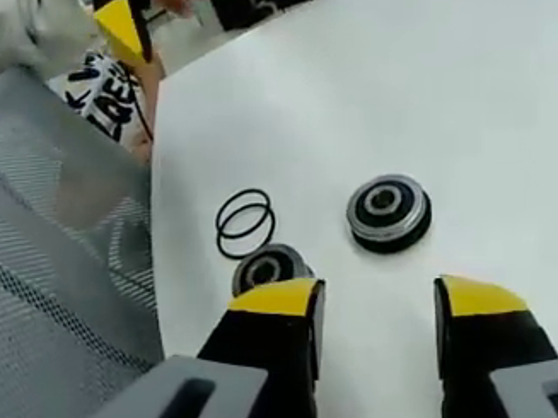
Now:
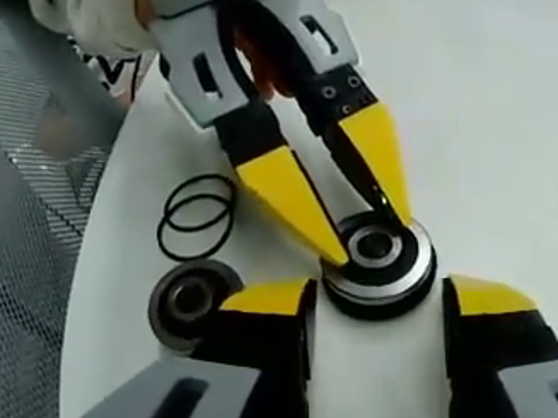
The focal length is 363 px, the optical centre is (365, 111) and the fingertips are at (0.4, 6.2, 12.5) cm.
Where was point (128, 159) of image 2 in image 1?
[171, 193]
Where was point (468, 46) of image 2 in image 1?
[423, 34]
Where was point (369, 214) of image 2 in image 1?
[373, 183]
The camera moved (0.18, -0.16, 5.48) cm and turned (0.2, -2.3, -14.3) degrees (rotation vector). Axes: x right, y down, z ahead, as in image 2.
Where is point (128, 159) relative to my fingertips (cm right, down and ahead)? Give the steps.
Match in image 1: (171, 193)
Lens distortion: too large to triangulate
Estimated depth ≈ 22.1 cm
Right of the camera ≈ -17.1 cm
Down from the camera ≈ 3.5 cm
From the fingertips = (right, down, depth) − fingertips = (-17.1, 3.5, 22.1) − (0.4, 6.2, 12.5) = (-17.5, -2.7, 9.6) cm
Between the fingers? no
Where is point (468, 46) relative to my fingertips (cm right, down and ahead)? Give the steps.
Match in image 1: (423, 34)
Lens distortion: too large to triangulate
Estimated depth ≈ 32.5 cm
Right of the camera ≈ 9.6 cm
Down from the camera ≈ -6.1 cm
From the fingertips = (right, down, depth) − fingertips = (9.6, -6.1, 32.5) − (0.4, 6.2, 12.5) = (9.2, -12.3, 20.0) cm
Between the fingers? no
